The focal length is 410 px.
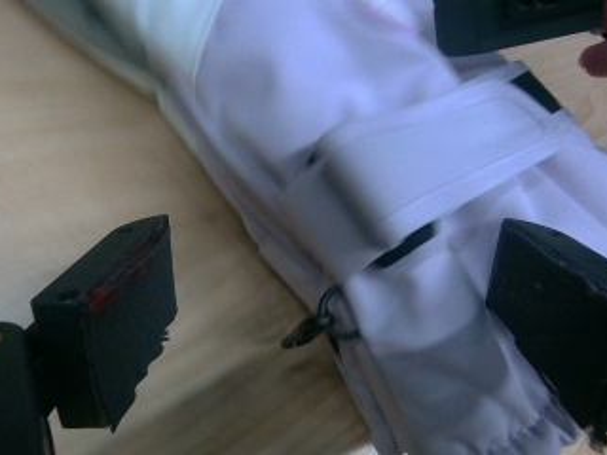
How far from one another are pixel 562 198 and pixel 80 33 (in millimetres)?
175

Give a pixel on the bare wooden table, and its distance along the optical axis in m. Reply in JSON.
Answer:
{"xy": [6, 143], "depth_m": 0.133}

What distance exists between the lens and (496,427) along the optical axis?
0.090 m

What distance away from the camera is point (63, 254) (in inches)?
4.81

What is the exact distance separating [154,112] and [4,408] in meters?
0.131

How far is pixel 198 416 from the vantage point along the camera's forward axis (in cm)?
11.4

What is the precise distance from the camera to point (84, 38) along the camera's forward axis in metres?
0.157

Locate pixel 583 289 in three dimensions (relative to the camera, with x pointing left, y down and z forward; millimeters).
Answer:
(-48, 11, 71)

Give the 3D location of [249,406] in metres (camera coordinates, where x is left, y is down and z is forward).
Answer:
(0.016, 0.052, 0.119)

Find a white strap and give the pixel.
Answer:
(422, 158)

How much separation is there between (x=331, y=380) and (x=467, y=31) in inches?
4.34

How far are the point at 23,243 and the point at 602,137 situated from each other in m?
0.304

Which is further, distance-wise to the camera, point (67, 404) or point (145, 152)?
point (145, 152)

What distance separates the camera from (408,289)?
95 mm

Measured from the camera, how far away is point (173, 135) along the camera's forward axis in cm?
15.6

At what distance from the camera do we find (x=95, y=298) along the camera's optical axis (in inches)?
2.41

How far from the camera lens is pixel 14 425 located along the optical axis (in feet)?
0.146

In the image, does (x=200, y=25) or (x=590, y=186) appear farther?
(x=200, y=25)

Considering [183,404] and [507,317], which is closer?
[507,317]

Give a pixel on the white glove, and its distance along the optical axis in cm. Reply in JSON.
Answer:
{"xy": [348, 105], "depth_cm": 12.5}
